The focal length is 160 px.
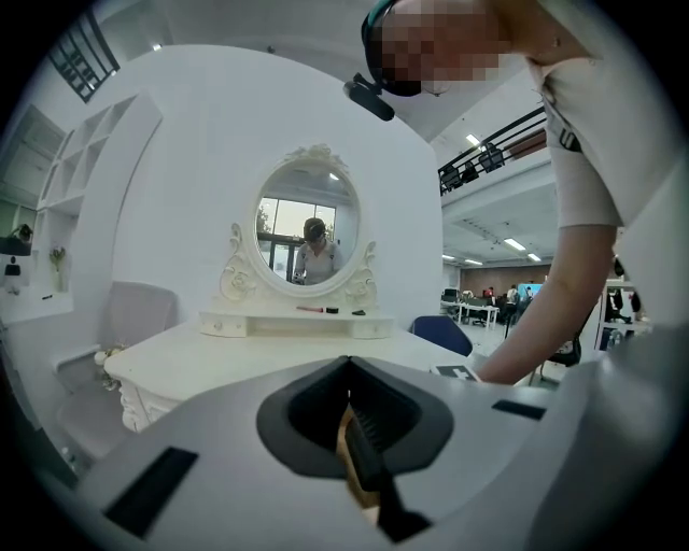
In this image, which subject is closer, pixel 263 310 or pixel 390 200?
pixel 263 310

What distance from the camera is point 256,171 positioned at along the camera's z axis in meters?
0.585

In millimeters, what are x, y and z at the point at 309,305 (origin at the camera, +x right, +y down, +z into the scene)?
(-149, 129, 664)

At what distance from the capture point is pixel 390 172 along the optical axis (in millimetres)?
793

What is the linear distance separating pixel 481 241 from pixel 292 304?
489.8 centimetres

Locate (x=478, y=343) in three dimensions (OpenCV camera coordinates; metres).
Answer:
(3.137, 1.642, 3.028)

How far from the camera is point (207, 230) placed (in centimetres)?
53.7

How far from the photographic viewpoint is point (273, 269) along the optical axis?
645 millimetres

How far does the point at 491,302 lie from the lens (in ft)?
13.505

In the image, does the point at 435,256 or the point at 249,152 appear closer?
the point at 249,152

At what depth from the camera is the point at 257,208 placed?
0.609 metres

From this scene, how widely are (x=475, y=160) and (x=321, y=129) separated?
3401 millimetres

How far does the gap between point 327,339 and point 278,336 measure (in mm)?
185

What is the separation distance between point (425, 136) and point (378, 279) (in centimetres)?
446.6

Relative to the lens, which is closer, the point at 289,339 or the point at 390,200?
the point at 289,339

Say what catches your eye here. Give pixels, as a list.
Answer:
- oval mirror [306,232]

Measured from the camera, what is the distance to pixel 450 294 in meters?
5.130

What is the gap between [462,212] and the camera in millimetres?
2463
